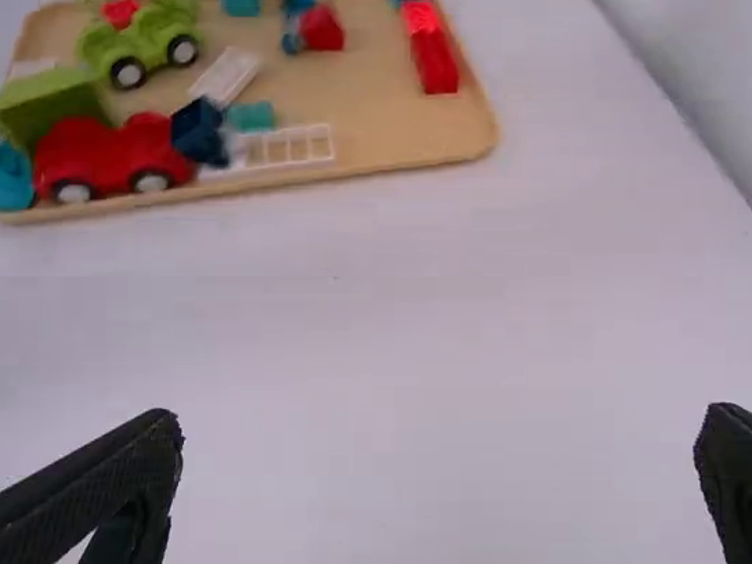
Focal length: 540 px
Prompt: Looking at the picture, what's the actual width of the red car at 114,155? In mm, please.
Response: Approximately 47 millimeters

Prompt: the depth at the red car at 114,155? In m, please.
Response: Approximately 0.361 meters

